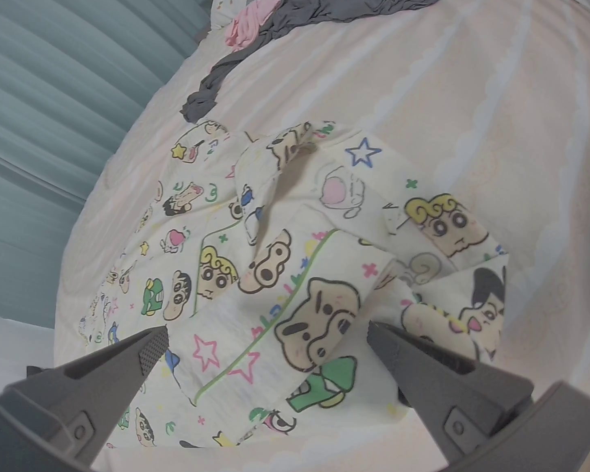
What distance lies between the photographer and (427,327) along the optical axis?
0.087m

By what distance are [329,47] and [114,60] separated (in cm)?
136.1

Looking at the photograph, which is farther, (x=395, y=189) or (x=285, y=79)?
(x=285, y=79)

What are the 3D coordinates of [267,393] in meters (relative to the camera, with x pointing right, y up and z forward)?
(-0.013, -0.090, 0.105)

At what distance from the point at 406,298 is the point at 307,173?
4.57 inches

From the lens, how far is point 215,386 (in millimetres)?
115

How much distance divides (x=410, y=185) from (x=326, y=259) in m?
0.072

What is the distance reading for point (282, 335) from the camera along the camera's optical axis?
0.114 m

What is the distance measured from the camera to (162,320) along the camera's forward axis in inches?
7.14

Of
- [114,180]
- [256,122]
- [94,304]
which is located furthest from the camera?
[114,180]

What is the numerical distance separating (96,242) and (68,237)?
1206 millimetres

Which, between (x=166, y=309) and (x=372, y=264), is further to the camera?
(x=166, y=309)

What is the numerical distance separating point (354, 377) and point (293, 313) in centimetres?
4.7

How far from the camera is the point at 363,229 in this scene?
130 mm

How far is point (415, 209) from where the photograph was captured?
121 mm

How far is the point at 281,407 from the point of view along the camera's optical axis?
101 millimetres

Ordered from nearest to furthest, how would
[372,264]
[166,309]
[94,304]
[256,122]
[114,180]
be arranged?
[372,264]
[166,309]
[256,122]
[94,304]
[114,180]

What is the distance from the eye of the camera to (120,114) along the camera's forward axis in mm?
880

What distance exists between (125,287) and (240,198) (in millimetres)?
230

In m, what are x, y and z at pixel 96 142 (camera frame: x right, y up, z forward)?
(-1.203, 0.575, 0.864)

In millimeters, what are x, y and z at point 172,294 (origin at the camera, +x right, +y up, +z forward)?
(-124, -62, 191)

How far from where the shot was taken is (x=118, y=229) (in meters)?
0.362

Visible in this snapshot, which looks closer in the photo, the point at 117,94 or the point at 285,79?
the point at 285,79
